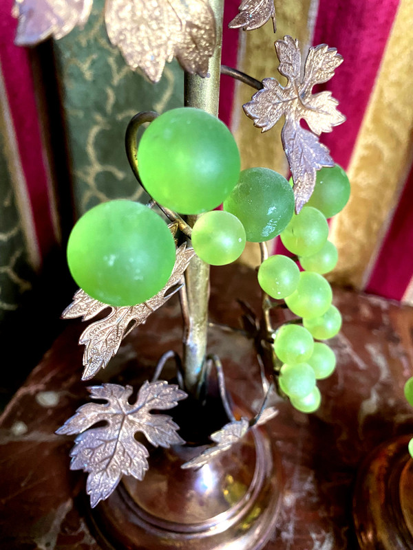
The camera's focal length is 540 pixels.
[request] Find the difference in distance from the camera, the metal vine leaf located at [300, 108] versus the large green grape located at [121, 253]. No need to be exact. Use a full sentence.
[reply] Measured from the camera, the metal vine leaf located at [300, 108] sits behind the large green grape located at [121, 253] by 32 millimeters.
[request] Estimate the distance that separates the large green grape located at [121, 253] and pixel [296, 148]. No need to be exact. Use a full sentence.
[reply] Going straight from the large green grape located at [121, 253] to pixel [296, 148] covers 60 millimeters.
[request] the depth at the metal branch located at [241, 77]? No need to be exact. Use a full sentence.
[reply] Along the camera's viewing axis, the metal branch located at [241, 77] is 158 millimeters out.
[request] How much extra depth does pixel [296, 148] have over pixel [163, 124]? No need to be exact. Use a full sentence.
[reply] From the camera, pixel [296, 148] is more distant than pixel [163, 124] by 23 millimeters.
